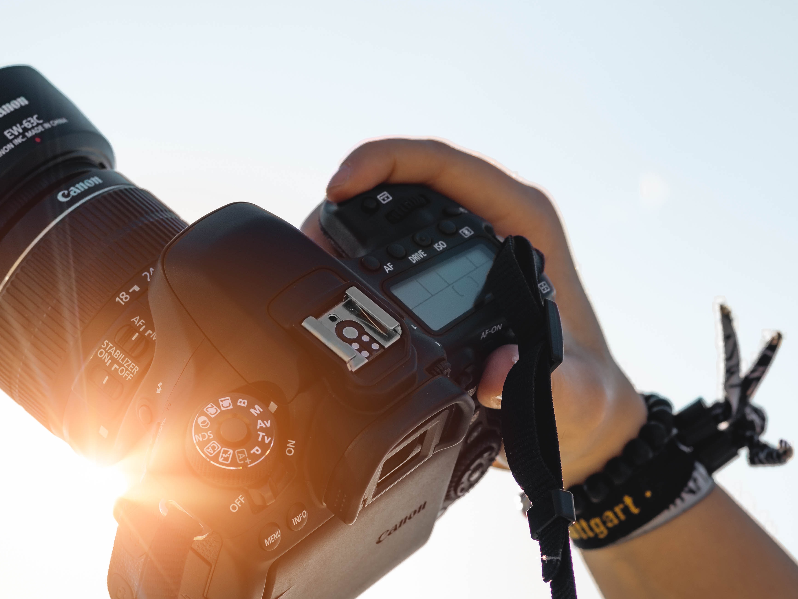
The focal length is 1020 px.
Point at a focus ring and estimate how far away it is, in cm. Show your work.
Pixel: (69, 294)
Opposite edges: (3, 390), (141, 189)
Span in the image = √((141 - 3)² + (390 - 189)²) = 244 px
True span ≈ 7.5 cm
Depth = focal length · true span / span in the image = 1020 · 7.5 / 244 = 31.4 cm
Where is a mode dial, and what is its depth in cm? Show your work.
Pixel: (233, 441)
Opposite edges: (216, 485), (250, 394)
Span in the image = √((250 - 216)² + (485 - 394)²) = 97 px
True span ≈ 2.1 cm
Depth = focal length · true span / span in the image = 1020 · 2.1 / 97 = 22.1 cm
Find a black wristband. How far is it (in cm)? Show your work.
Pixel: (634, 482)
Opposite edges: (579, 547), (675, 428)
Span in the image = √((675 - 579)² + (547 - 428)²) = 153 px
True span ≈ 5.3 cm
Depth = focal length · true span / span in the image = 1020 · 5.3 / 153 = 35.3 cm
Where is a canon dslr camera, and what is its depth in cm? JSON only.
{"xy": [209, 358], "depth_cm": 23.5}
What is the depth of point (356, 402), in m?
0.221
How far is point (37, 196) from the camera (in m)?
0.331
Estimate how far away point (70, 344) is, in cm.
30.1
